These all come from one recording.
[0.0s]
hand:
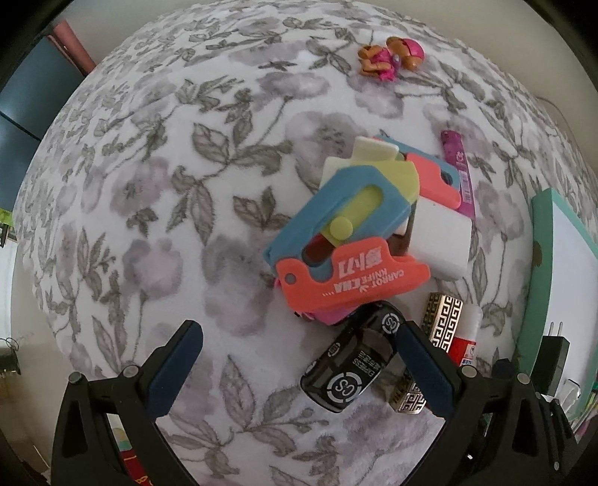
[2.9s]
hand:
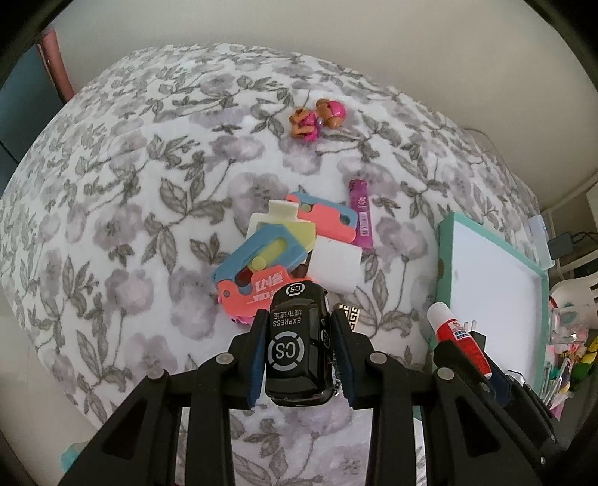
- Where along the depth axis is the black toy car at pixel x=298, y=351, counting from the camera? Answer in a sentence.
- Measured from the camera, the black toy car at pixel x=298, y=351 is 3.8 in away.
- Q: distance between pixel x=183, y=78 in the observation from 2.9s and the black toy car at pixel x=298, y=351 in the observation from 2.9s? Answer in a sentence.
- The distance separating pixel x=183, y=78 in the observation from 2.9s and the black toy car at pixel x=298, y=351 in the observation from 2.9s is roughly 18.6 in.
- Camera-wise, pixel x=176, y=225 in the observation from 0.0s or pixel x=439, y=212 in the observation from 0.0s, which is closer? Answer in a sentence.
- Looking at pixel x=176, y=225 in the observation from 0.0s and pixel x=439, y=212 in the observation from 0.0s, the camera sits closer to pixel x=439, y=212 in the observation from 0.0s.
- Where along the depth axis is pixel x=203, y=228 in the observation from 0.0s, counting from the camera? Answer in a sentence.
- From where the picture was taken, pixel x=203, y=228 in the observation from 0.0s is about 5.9 in away.
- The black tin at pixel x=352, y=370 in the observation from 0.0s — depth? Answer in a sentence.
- The distance from the camera to the black tin at pixel x=352, y=370 in the observation from 0.0s comes out to 4.2 in.
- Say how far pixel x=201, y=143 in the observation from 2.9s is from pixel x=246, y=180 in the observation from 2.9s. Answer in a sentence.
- The direct distance between pixel x=201, y=143 in the observation from 2.9s and pixel x=246, y=180 in the observation from 2.9s works out to 3.4 in.
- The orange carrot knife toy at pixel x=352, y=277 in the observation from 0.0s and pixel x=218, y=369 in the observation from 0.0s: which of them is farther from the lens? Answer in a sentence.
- Of the orange carrot knife toy at pixel x=352, y=277 in the observation from 0.0s and pixel x=218, y=369 in the observation from 0.0s, the one with the larger depth is pixel x=218, y=369 in the observation from 0.0s.
